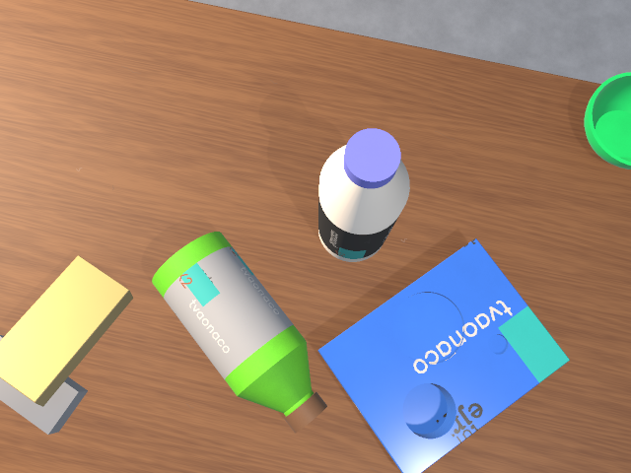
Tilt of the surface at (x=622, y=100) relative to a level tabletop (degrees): 49 deg
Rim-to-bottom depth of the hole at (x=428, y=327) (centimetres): 0.4 centimetres
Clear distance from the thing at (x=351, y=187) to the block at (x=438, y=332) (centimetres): 3.7 centimetres
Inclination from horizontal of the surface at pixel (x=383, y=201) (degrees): 67 deg
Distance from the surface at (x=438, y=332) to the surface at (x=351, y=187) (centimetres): 16.0 centimetres
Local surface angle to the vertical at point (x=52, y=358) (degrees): 76 deg
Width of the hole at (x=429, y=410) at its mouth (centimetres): 3.8 centimetres
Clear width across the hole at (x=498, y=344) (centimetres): 1.5 centimetres
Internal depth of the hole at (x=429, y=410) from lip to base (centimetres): 3.0 centimetres
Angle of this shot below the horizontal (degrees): 78 deg
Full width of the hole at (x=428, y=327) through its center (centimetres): 5.3 centimetres
